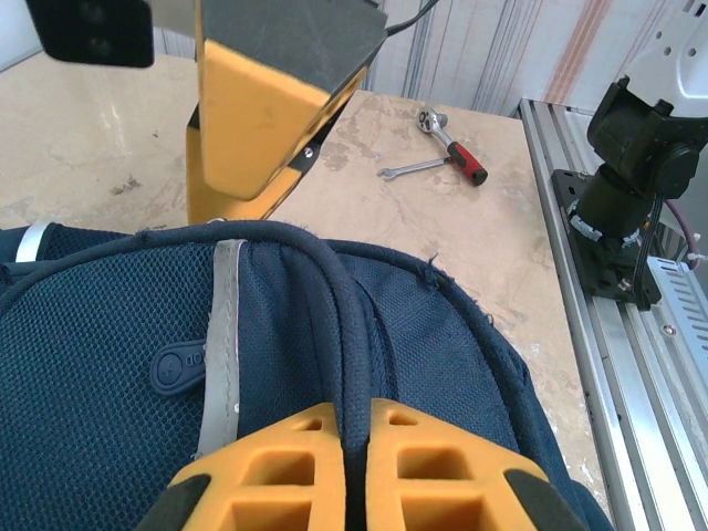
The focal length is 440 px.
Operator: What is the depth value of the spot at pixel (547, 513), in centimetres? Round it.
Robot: Looks like 5 centimetres.
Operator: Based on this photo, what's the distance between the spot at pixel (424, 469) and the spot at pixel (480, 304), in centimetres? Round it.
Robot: About 32 centimetres apart.
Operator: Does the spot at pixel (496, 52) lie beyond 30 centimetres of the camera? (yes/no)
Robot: yes
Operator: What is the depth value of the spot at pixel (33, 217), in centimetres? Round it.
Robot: About 39 centimetres from the camera.
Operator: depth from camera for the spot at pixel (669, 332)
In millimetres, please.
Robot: Looks like 374 millimetres.
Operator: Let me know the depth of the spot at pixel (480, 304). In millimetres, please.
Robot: Maybe 373 millimetres.
